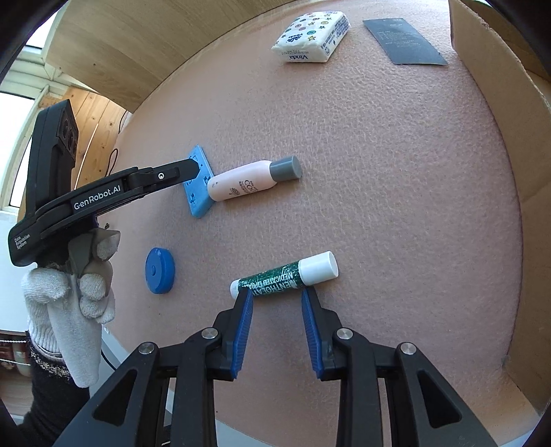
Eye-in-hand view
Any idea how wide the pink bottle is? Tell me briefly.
Something like 20 millimetres.
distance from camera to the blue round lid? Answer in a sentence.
It's about 194 millimetres away.
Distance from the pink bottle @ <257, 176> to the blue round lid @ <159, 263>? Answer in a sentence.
They're about 139 millimetres apart.
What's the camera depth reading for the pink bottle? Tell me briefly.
Roughly 137 millimetres.
